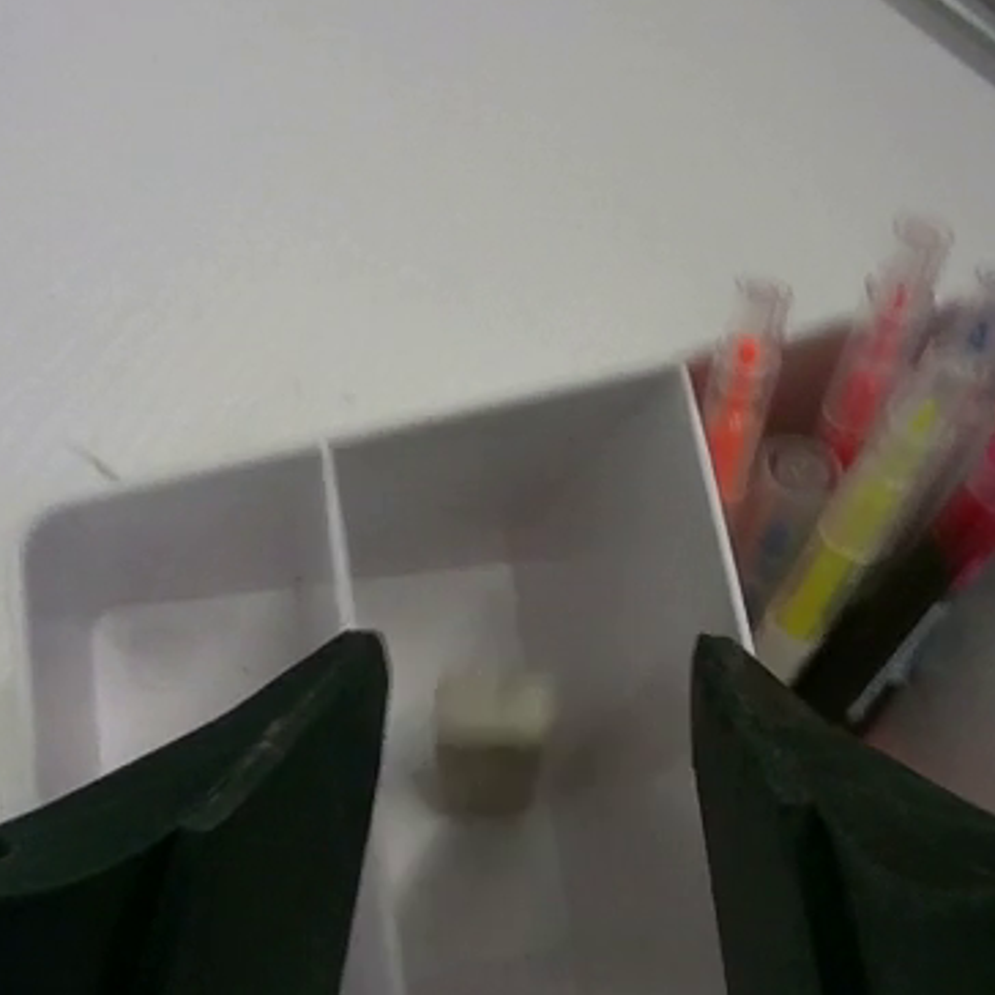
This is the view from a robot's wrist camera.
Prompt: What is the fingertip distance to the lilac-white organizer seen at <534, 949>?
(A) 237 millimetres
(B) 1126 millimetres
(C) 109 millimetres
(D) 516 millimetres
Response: (C) 109 millimetres

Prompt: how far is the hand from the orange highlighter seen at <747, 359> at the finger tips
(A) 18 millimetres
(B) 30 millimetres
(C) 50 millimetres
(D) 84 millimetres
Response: (C) 50 millimetres

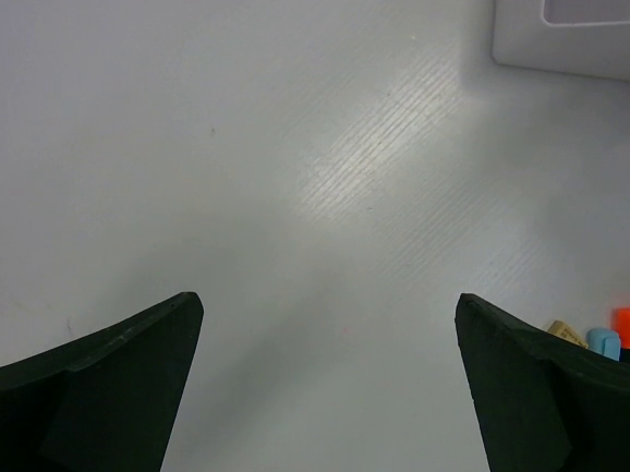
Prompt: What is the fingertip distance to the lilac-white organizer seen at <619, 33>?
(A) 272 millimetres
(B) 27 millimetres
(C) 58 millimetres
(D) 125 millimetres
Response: (A) 272 millimetres

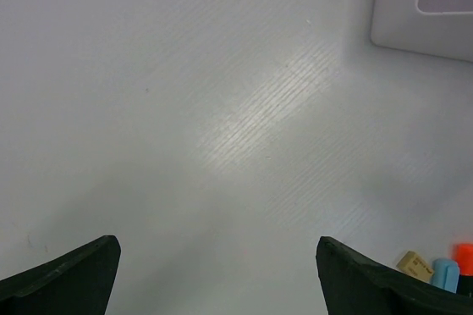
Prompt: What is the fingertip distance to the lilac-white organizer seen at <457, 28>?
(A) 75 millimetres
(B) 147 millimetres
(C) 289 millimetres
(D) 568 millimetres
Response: (C) 289 millimetres

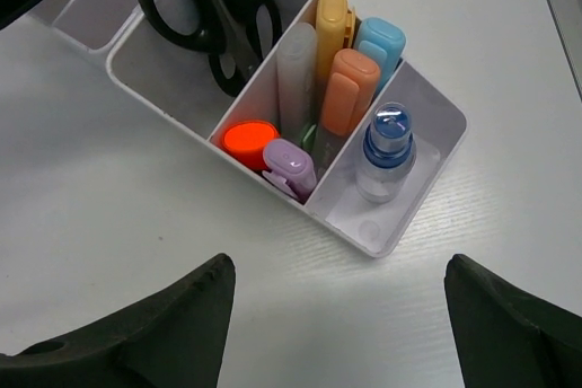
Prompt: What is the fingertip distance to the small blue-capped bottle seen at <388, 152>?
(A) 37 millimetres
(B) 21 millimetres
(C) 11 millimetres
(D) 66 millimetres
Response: (D) 66 millimetres

